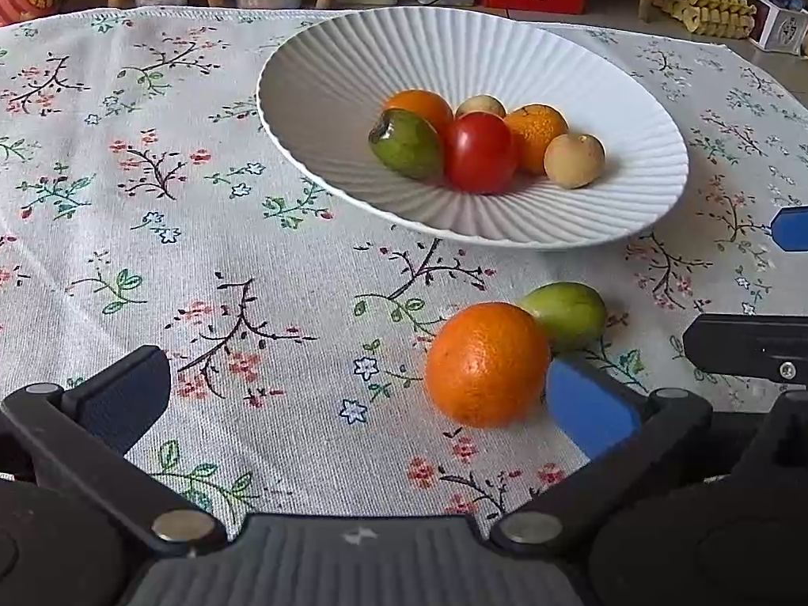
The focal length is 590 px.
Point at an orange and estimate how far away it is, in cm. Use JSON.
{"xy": [488, 357], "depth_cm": 17.2}
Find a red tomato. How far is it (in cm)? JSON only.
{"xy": [479, 147], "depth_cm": 25.4}
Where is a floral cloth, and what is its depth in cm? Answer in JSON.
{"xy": [40, 201], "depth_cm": 24.4}
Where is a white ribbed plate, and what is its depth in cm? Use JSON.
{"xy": [326, 83], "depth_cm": 29.6}
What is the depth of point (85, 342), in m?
0.194
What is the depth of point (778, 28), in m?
1.413
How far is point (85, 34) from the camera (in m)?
0.346
